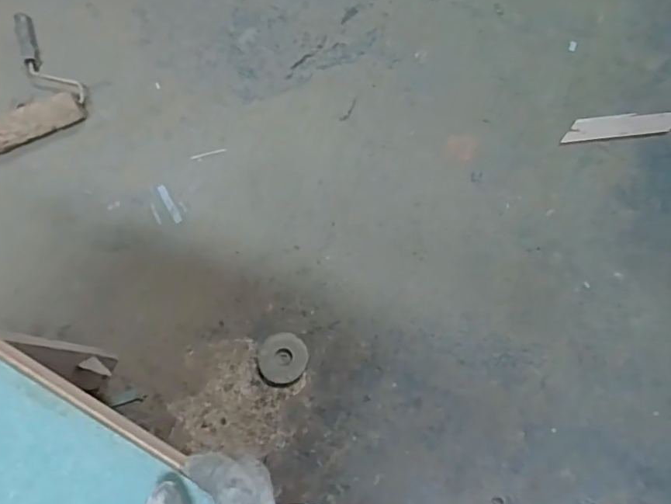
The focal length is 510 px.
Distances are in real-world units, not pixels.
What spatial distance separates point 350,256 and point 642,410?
0.731 m

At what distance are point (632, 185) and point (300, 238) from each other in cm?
79.7

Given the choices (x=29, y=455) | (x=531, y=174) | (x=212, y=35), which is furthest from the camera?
(x=212, y=35)

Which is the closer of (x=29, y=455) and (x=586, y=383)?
(x=29, y=455)

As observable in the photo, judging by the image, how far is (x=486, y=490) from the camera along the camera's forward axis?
1.026 m

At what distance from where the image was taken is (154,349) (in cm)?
114.2

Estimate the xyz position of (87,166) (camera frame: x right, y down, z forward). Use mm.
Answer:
(-578, -200, 1270)

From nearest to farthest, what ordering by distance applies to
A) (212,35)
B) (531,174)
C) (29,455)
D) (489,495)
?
(29,455) → (489,495) → (531,174) → (212,35)

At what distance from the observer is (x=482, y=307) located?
1.122 metres

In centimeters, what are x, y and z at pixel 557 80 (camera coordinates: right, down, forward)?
(55.4, -42.7, 123.9)

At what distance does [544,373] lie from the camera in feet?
3.592

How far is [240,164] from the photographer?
4.075ft

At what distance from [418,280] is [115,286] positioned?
26.37 inches

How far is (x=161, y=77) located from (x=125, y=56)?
0.109 metres

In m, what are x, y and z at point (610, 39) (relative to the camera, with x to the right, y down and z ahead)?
(0.695, -0.534, 1.241)

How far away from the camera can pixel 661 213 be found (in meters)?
1.145

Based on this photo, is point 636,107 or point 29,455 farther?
point 636,107

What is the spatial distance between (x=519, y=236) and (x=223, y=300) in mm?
689

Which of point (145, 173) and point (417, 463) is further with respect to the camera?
point (145, 173)

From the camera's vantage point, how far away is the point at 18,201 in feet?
4.115

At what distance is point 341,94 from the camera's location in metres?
1.287

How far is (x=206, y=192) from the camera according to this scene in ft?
4.024

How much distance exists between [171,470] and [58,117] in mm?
1180
